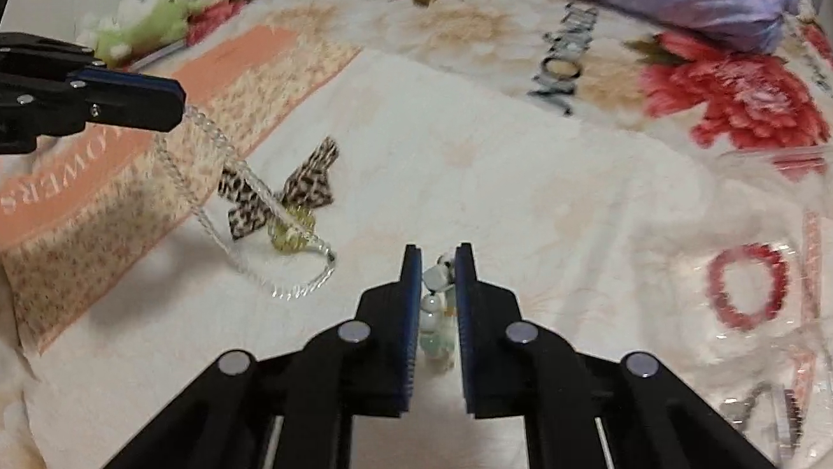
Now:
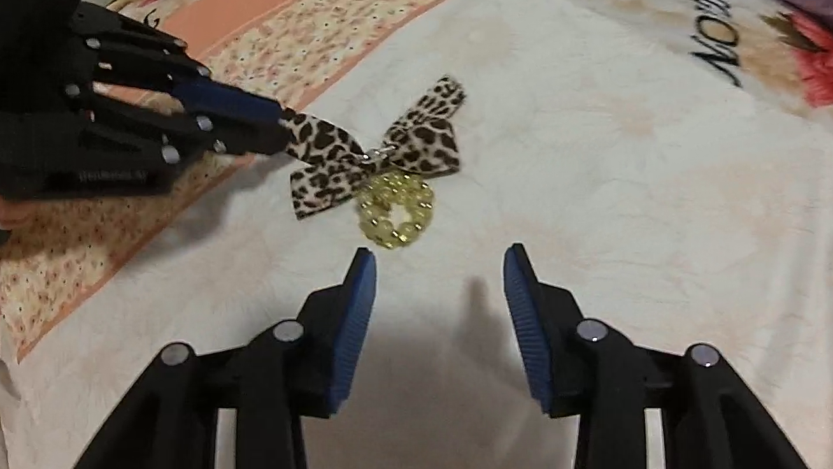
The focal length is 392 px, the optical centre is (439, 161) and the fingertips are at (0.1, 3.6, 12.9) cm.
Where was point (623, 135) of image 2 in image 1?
[454, 168]
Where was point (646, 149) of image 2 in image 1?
[467, 176]
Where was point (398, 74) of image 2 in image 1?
[298, 138]
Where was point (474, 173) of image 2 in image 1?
[342, 205]
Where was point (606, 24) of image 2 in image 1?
[456, 81]
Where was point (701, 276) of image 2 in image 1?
[501, 265]
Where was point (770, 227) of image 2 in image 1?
[573, 223]
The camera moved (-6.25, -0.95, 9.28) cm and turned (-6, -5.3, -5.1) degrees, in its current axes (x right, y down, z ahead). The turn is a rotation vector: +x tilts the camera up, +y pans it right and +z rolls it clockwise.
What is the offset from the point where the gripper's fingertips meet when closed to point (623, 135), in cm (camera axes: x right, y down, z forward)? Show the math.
Same point in image 1: (454, 168)
Lens distortion: too large to triangulate
Depth ≈ 19.1 cm
Right of the camera ≈ 9.7 cm
Down from the camera ≈ -1.4 cm
Offset = (right, down, depth) − fingertips = (9.7, -1.4, 19.1) − (0.1, 3.6, 12.9) = (9.6, -5.0, 6.2) cm
Between the fingers? no
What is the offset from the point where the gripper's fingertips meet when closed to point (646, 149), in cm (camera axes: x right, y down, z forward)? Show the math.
Same point in image 1: (467, 176)
Lens distortion: too large to triangulate
Depth ≈ 18.4 cm
Right of the camera ≈ 10.8 cm
Down from the camera ≈ -0.6 cm
Offset = (right, down, depth) − fingertips = (10.8, -0.6, 18.4) − (0.1, 3.6, 12.9) = (10.7, -4.2, 5.5) cm
Between the fingers? no
